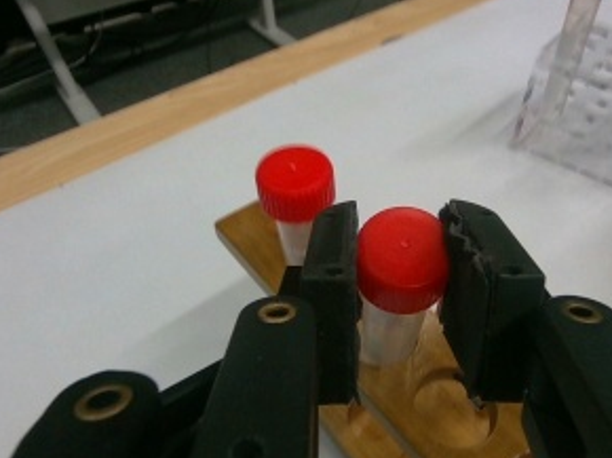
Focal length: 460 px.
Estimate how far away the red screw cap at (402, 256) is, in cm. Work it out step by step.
Physical size ≈ 2.1 cm
Edge pixels: (402, 207), (402, 313)
Size in the image = 313 − 207 = 106 px
Depth = focal length × physical size ÷ size in the image = 460 × 2.1 ÷ 106 = 9.1 cm
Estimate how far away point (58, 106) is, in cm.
151.6
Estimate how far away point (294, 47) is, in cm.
49.2
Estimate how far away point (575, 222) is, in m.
0.289
